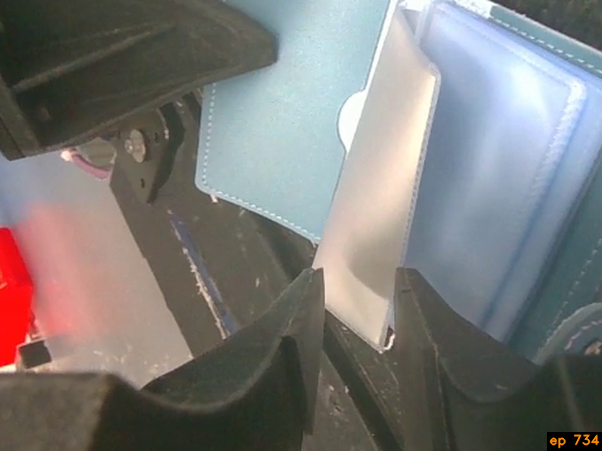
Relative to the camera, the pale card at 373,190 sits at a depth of 15.5 centimeters.
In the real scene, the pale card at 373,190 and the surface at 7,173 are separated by 63.5 centimeters, point to point.
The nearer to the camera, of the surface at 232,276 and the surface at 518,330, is the surface at 518,330.
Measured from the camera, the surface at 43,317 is 67.8 centimeters away.
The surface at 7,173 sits 67.8 centimeters from the camera.
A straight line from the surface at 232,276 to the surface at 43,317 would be 46.5 centimeters long.
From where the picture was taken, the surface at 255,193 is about 21.9 centimeters away.
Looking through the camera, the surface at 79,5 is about 15.6 centimeters away.
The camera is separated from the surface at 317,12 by 17.7 centimeters.
